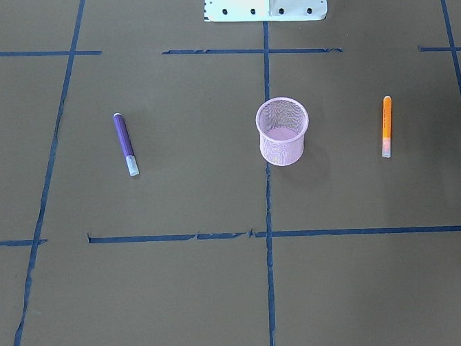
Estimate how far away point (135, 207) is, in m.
0.846
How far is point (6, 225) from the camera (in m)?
0.823
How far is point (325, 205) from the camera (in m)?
0.863
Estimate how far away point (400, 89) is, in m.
0.971
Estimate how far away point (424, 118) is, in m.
0.948
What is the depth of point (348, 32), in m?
1.026
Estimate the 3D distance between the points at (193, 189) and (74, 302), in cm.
26.6
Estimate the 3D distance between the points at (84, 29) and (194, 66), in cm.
25.4
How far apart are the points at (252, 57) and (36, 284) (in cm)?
58.0
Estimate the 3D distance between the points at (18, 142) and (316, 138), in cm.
55.7
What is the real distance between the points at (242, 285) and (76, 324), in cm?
26.8
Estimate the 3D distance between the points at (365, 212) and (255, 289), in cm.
23.8
